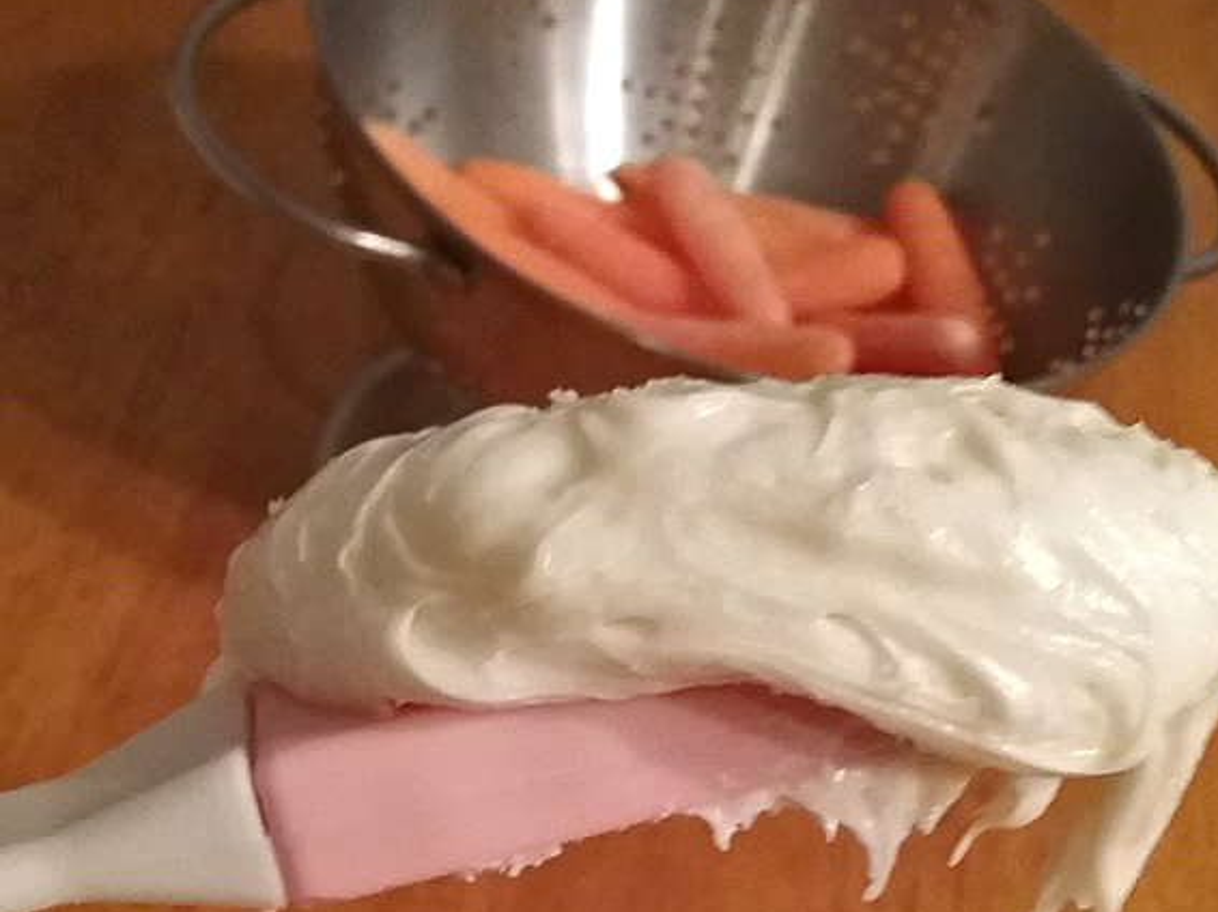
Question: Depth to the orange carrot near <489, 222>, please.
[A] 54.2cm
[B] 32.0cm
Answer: A

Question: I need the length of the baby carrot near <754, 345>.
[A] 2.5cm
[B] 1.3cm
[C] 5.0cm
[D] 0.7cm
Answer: C

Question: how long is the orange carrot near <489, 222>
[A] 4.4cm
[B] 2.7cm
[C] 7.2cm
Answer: C

